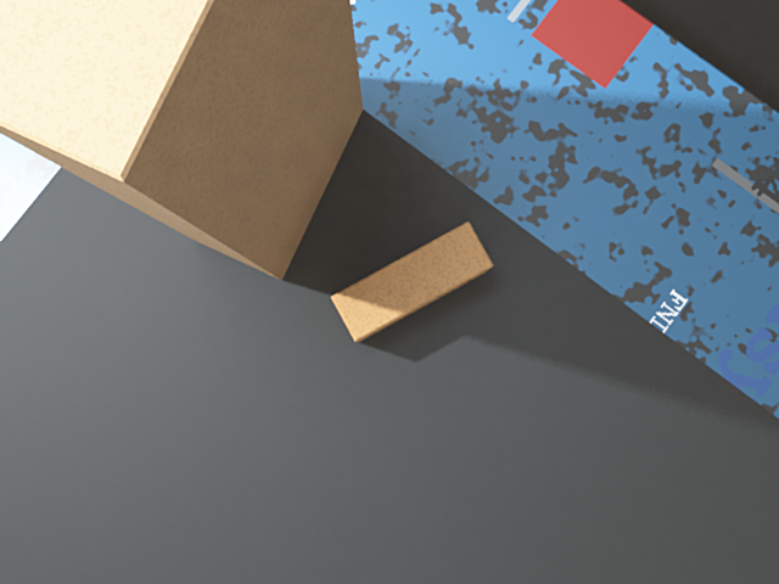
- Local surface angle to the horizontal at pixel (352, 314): 0 deg
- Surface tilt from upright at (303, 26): 0 deg
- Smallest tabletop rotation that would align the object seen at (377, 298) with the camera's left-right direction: 29 deg
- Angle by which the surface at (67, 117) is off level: 0 deg
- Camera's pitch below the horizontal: 85 deg
